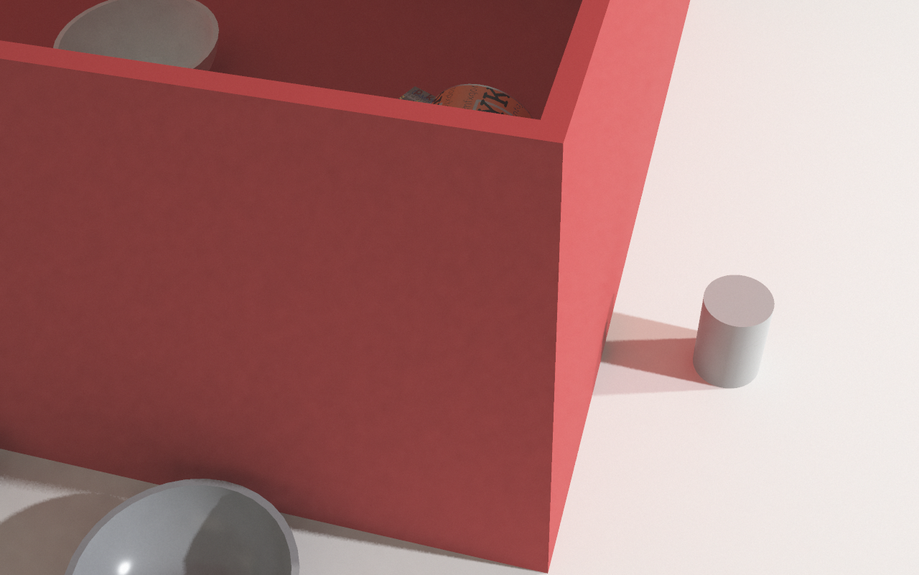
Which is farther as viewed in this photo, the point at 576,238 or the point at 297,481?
the point at 297,481

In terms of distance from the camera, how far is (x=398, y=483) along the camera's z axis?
439mm

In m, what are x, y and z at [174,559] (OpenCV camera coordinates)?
(-0.112, 0.107, 0.463)

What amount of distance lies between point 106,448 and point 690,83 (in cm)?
37.1

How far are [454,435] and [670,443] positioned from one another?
0.13m

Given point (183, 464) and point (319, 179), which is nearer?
point (319, 179)

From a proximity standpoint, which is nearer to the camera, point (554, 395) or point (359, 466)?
point (554, 395)

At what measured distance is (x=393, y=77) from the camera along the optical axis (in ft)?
2.19

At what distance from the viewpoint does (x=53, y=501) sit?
0.49 metres

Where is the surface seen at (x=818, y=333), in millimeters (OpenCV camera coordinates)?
(163, 21, 534)

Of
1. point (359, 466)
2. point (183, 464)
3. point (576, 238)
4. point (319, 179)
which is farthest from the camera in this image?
point (183, 464)

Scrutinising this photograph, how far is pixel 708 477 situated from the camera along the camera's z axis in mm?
485

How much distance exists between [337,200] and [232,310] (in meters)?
0.07

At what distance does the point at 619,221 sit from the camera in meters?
0.49

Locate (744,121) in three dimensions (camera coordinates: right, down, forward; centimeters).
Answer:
(15.3, -8.9, 63.3)

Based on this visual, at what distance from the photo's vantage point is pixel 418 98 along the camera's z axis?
0.61 meters

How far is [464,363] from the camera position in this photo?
374 mm

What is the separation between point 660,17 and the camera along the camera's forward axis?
517mm

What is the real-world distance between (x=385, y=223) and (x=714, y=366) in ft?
0.73

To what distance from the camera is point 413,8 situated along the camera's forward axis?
0.71 m

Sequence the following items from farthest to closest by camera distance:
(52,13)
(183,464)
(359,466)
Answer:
(52,13) → (183,464) → (359,466)

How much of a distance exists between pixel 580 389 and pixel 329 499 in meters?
0.11

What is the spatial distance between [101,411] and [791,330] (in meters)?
0.30
